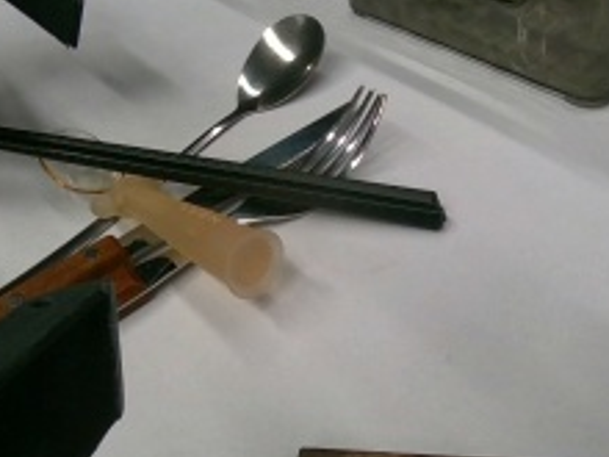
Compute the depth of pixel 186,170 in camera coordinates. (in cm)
22.1 centimetres
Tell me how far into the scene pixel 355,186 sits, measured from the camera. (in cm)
20.1 centimetres
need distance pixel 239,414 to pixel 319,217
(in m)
0.075 metres
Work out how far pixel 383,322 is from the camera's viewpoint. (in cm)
16.9 centimetres
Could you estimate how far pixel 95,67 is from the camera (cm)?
32.7 centimetres
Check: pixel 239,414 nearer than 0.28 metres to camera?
Yes
